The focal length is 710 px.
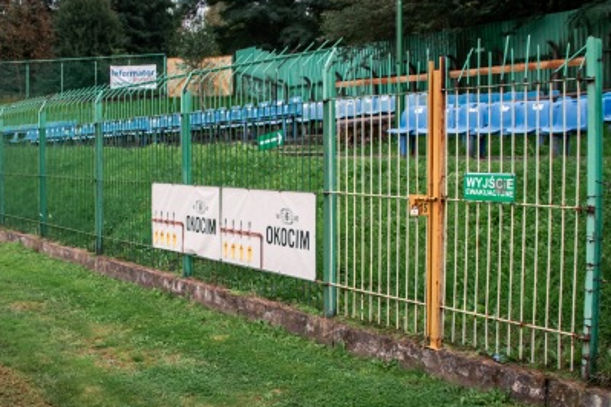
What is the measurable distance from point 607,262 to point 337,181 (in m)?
2.54

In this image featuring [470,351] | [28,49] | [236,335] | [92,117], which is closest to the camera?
[470,351]

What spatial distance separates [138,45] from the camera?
158 ft

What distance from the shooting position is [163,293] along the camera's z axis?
874 cm

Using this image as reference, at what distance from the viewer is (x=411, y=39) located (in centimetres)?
2436

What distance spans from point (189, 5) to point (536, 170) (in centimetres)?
4567

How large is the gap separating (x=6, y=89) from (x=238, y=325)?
1293 inches

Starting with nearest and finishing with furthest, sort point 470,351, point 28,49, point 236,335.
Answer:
1. point 470,351
2. point 236,335
3. point 28,49

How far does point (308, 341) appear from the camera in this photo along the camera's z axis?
21.7 feet

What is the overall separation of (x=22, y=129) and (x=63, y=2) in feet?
98.2

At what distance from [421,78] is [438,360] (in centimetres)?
229

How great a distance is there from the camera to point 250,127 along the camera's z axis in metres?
7.61

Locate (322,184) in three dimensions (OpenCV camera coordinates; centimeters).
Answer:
(16, -18, 681)

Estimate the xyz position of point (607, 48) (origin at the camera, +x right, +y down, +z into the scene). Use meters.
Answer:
(8.55, -4.42, 20.42)

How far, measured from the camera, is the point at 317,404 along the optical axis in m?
5.09

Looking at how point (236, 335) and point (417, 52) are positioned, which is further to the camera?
point (417, 52)

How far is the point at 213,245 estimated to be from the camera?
316 inches

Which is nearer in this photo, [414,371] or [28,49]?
[414,371]

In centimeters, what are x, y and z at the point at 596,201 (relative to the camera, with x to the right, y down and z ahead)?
(191, -2, 474)

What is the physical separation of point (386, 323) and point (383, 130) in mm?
1690

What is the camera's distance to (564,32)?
2182cm

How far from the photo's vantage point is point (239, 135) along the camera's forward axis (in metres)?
7.72

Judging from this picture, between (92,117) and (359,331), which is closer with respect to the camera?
(359,331)
